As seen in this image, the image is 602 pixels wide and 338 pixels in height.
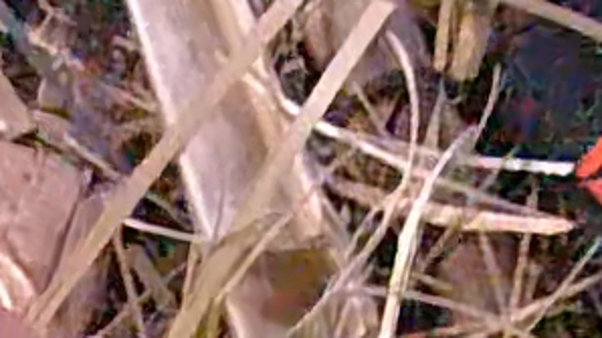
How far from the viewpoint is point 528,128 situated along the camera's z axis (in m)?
0.669

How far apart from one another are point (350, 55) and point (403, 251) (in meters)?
0.147

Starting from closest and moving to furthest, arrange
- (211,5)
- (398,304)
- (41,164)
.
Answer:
(398,304), (41,164), (211,5)

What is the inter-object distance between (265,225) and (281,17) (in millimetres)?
156

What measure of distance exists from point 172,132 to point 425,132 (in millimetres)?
143

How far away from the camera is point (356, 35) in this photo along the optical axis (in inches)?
27.69

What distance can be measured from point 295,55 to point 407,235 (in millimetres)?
165

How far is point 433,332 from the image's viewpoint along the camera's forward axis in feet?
2.037

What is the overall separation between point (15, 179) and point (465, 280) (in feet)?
0.853

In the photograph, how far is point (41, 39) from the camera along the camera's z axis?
74.0 cm

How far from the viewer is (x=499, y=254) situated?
24.74 inches

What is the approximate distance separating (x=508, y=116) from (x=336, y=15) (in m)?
0.124

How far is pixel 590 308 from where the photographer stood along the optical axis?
24.97 inches

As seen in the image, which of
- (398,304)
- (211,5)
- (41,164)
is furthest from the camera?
(211,5)

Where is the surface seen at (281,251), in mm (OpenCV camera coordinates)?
(-10, 44, 633)

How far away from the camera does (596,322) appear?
2.071 ft

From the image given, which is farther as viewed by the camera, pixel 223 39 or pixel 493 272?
pixel 223 39

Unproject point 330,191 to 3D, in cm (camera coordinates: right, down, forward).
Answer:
(1.6, 1.2, 65.2)

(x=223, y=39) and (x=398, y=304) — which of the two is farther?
(x=223, y=39)

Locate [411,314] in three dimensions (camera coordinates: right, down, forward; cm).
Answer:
(5.7, 7.5, 61.7)

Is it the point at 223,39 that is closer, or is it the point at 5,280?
the point at 5,280

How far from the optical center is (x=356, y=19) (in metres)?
0.716

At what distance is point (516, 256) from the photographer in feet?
2.078
